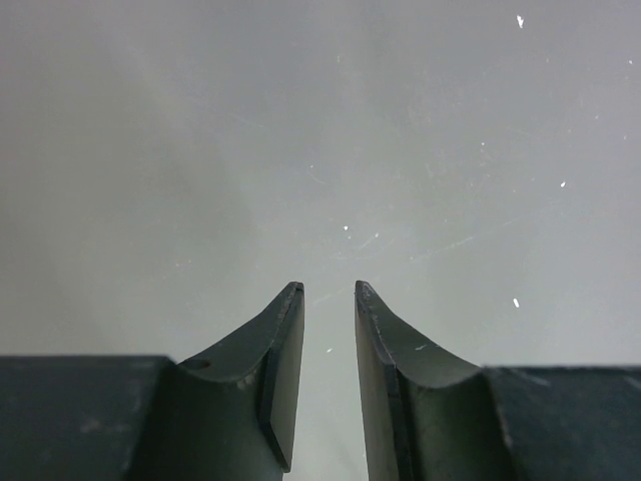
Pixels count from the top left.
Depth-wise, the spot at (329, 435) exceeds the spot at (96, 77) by 0.104 meters.
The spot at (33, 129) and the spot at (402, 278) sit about 0.237 meters from each other.
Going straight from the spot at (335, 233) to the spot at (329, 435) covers 0.170 meters.
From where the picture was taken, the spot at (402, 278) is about 0.270 meters away.
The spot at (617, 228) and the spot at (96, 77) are 0.347 meters apart.
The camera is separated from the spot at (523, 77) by 0.232 meters.
